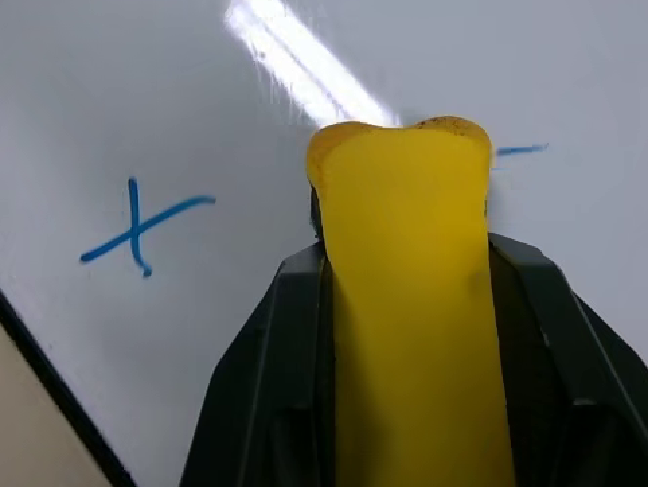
Quick one: depth of the surface at column 465, row 214? Roughly is fine.
~9 centimetres
Give me the depth of the surface at column 153, row 295. Roughly is fine.
~13 centimetres
Is it more than 8 centimetres from the camera to the surface at column 113, row 249?
Yes
How far back from the lens is the surface at column 188, row 222? Roughly is fine.
~13 centimetres
